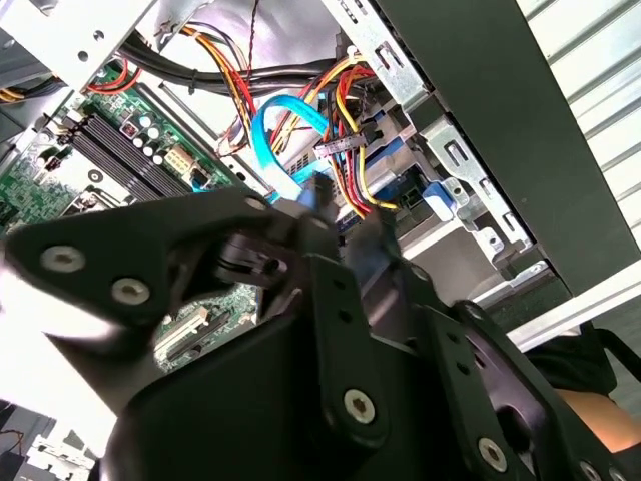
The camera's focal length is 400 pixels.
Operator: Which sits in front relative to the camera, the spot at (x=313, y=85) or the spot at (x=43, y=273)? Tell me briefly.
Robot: The spot at (x=43, y=273) is nearer the lens.
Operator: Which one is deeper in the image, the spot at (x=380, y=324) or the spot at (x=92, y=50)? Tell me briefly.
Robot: It would be the spot at (x=92, y=50).
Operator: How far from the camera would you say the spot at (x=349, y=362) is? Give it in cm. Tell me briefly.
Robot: Depth: 7.1 cm.
